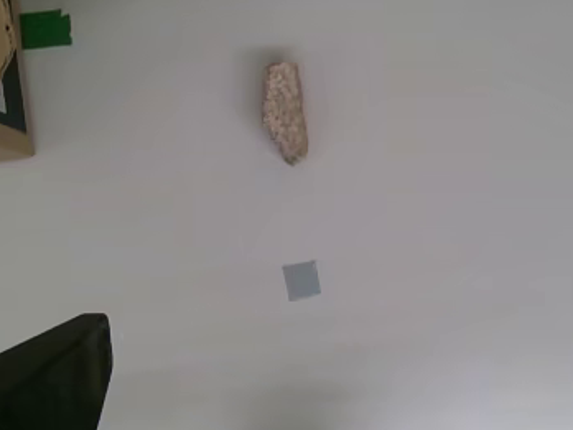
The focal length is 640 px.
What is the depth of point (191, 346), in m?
0.45
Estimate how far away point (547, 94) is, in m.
0.47
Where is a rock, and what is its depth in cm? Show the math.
Pixel: (284, 93)
Endpoints: (277, 63), (290, 164)
Apparent size = sqrt((290 - 277)^2 + (164 - 63)^2) = 102 px
Physical size ≈ 6.8 cm
Distance from the camera = focal length * physical size / apparent size = 640 * 6.8 / 102 = 42.7 cm
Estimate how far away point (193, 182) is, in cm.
45.5
